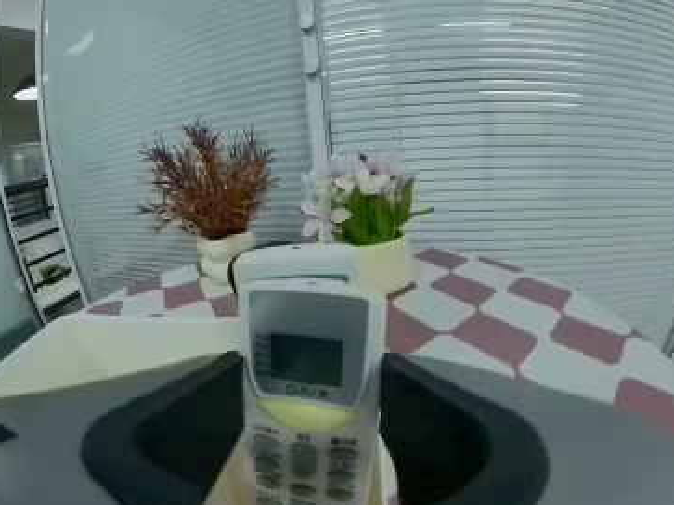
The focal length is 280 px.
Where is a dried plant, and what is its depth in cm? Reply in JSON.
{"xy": [210, 186], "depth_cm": 41.1}
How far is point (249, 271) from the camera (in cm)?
12.1
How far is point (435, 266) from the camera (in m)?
0.445
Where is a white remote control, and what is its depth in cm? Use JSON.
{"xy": [312, 338], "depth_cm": 8.3}
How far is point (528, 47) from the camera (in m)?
0.423
